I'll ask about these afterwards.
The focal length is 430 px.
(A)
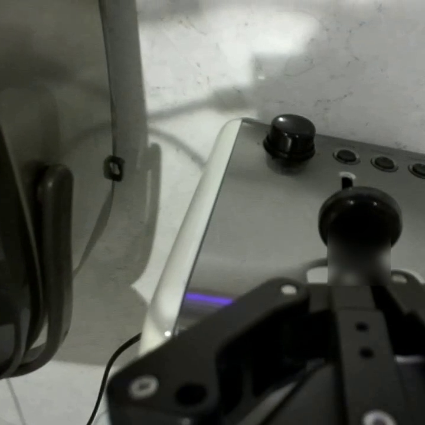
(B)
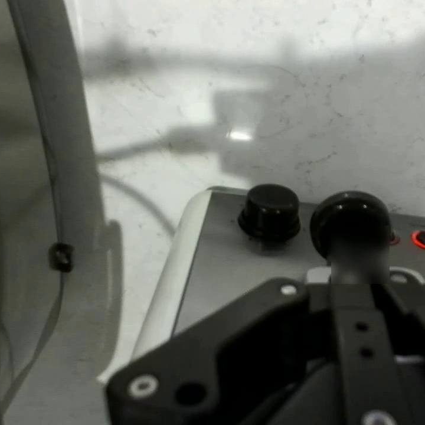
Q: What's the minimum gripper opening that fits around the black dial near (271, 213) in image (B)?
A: That'd be about 2.8 centimeters.
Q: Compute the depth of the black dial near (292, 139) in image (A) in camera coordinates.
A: About 23.0 centimeters.
